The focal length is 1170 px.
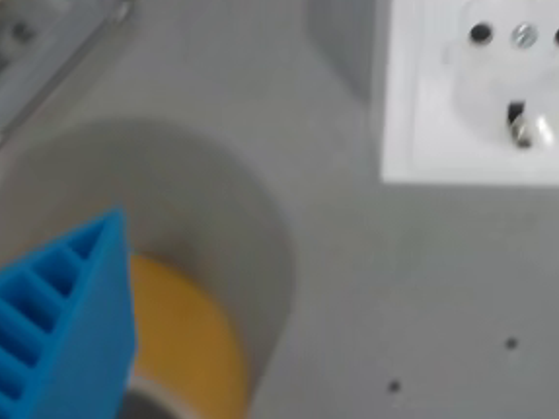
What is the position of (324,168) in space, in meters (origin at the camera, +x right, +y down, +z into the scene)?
(0.012, -0.011, 0.312)

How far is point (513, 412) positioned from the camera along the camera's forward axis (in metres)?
0.343

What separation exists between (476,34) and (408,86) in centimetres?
2.5

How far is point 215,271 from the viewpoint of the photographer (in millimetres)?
326

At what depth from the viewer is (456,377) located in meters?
0.339

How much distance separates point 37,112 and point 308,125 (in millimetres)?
69

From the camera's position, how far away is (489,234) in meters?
0.319

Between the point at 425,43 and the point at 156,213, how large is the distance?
0.103 metres

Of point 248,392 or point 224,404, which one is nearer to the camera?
point 224,404

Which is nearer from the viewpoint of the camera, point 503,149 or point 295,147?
point 503,149

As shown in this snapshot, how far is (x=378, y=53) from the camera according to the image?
0.280 metres

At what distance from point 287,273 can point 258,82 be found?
5.6 centimetres

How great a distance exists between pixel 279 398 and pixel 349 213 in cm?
6.3

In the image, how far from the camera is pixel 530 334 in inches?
13.06

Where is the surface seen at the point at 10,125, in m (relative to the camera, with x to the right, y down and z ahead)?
(-0.065, -0.020, 0.291)

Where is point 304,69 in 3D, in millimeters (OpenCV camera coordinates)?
(6, -36, 300)

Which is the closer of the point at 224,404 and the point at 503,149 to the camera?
the point at 503,149

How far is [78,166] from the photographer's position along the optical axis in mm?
313

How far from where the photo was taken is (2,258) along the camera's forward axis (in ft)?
1.067

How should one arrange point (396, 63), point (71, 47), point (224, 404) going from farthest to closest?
1. point (224, 404)
2. point (71, 47)
3. point (396, 63)

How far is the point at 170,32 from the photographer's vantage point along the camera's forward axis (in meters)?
0.297

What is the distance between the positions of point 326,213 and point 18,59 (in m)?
0.089

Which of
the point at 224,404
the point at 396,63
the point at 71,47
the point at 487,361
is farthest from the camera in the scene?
the point at 487,361
